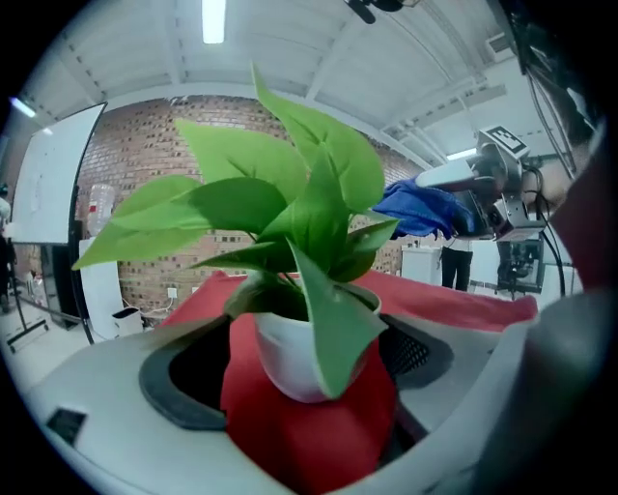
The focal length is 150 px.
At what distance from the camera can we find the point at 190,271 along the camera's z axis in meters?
1.269

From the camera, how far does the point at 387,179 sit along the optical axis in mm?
2390

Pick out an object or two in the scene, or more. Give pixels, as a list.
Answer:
- white flower pot (286,353)
